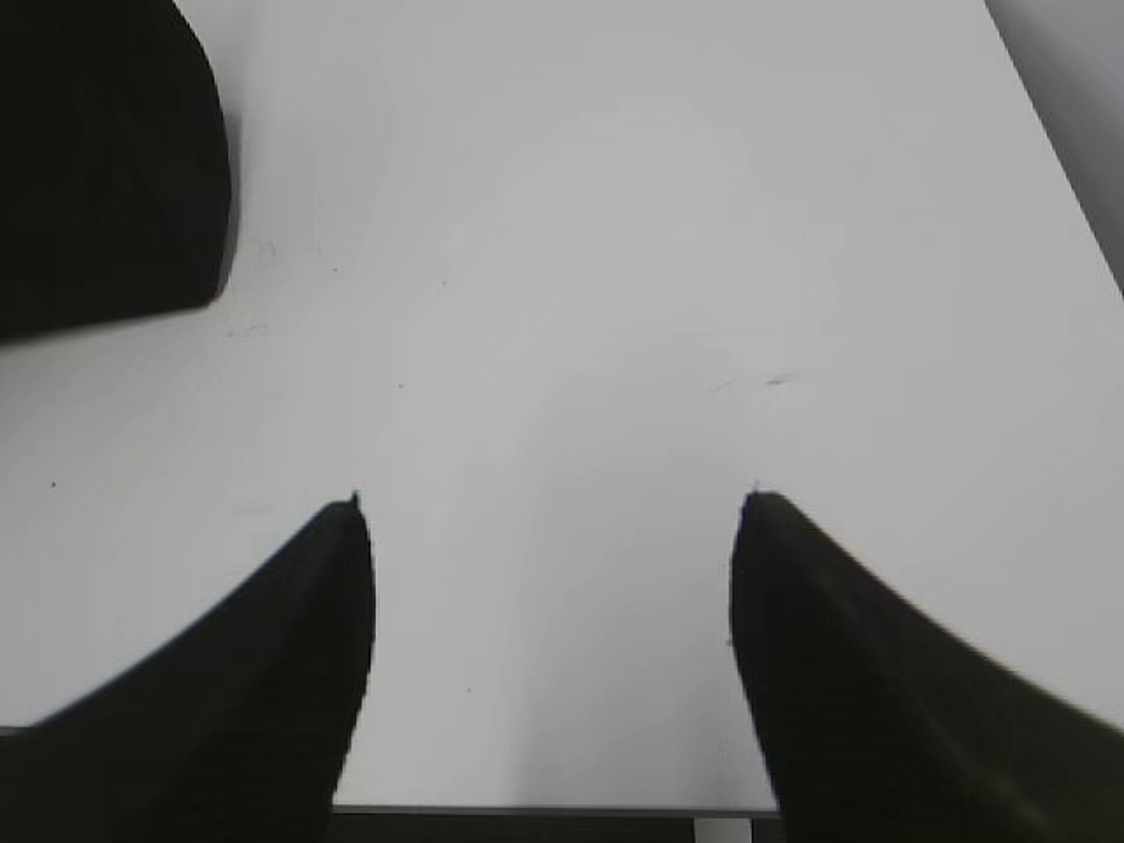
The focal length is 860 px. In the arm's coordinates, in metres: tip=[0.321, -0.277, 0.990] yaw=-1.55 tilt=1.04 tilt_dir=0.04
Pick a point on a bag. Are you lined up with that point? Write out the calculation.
Bag: at (106, 157)
Spot straight below the gripper: (564, 831)
Offset right in the picture ~ -0.190 m
Offset up in the picture ~ 0.247 m
Picture right, in the arm's axes = (cos(yaw), sin(yaw)) = (cos(-1.55), sin(-1.55)) = (0.021, -1.000)
Picture up, in the arm's axes = (-sin(yaw), cos(yaw)) = (1.000, 0.021)
Move = offset right * picture right + offset up * picture up = -0.190 * (0.021, -1.000) + 0.247 * (1.000, 0.021) = (0.243, 0.195) m
Goal = tip + move = (0.321, -0.277) + (0.243, 0.195) = (0.564, -0.082) m
Length of the move = sqrt(0.243**2 + 0.195**2) = 0.312 m
Lined up (within 0.02 m)? 0.312 >= 0.02, so no
